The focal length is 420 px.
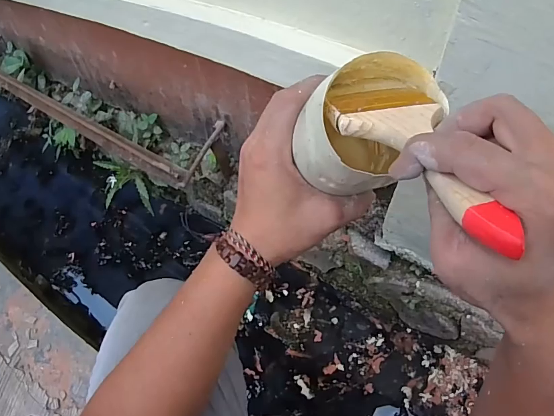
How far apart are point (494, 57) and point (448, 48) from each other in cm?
5.0

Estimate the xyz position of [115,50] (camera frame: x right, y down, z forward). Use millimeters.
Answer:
(-344, -333, 786)

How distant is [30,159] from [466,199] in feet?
4.858

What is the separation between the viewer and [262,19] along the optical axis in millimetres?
516

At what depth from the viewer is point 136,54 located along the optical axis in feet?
2.483

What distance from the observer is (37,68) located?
1146 mm

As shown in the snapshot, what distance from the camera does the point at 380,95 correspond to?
0.245 m

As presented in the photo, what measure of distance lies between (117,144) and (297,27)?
48.3 cm

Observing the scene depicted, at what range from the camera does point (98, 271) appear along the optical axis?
1.056 meters

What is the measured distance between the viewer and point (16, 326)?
69.1cm

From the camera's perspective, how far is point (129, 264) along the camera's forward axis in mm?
1064

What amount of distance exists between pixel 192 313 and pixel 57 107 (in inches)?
32.78

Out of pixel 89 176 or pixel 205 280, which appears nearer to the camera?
pixel 205 280

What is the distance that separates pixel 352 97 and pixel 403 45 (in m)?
0.235

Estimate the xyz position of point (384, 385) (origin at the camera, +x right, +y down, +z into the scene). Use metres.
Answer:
(0.247, 0.412, 0.880)

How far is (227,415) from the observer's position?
345 millimetres

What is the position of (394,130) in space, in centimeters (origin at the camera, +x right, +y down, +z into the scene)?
(6.2, -4.1, 21.0)

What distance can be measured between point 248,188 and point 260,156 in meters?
0.025

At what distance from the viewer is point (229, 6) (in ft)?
1.765
